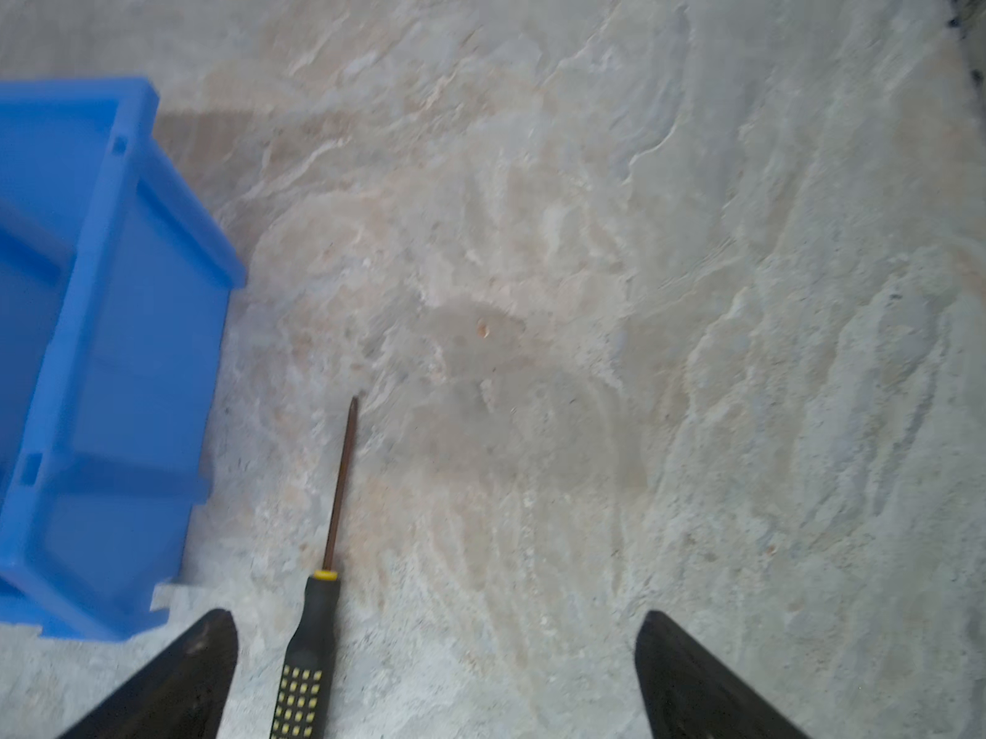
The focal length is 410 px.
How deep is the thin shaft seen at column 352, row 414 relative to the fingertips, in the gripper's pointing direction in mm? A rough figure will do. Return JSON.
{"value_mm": 159}

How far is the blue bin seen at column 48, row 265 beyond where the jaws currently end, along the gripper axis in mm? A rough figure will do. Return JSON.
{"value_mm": 222}

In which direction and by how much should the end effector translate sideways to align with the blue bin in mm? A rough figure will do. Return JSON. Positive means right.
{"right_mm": -269}

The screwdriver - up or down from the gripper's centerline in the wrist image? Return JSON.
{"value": "down"}

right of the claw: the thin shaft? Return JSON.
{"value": false}

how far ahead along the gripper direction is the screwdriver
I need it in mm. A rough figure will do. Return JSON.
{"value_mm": 61}

